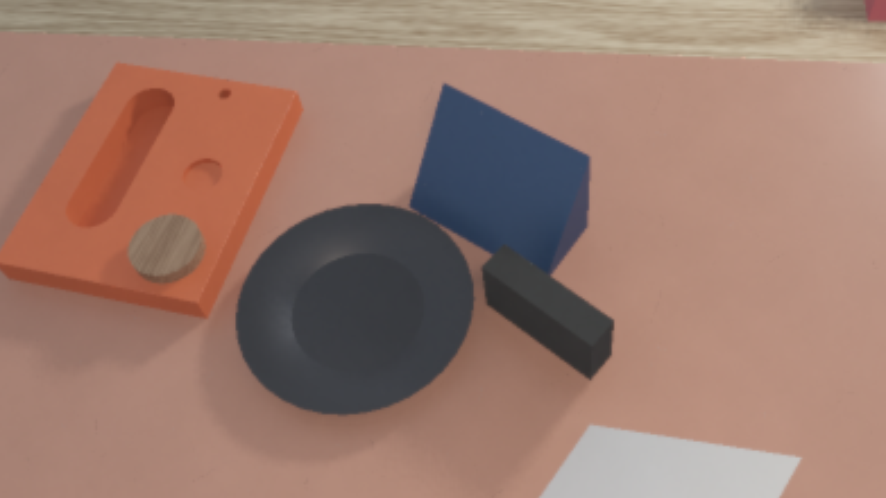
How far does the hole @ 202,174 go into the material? 0.5 cm
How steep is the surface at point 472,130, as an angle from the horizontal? 56 deg
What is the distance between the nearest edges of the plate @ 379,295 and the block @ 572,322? 0.8 cm
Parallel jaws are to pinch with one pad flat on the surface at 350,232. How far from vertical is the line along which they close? 19 deg
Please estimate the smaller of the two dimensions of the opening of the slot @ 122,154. 4.1 cm
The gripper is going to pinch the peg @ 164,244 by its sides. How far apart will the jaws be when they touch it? 5.3 cm
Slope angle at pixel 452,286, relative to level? 16 deg
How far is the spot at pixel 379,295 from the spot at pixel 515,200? 12.2 cm
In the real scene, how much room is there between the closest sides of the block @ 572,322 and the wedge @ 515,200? 1.3 cm
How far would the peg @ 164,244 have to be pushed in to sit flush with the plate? 1.2 cm
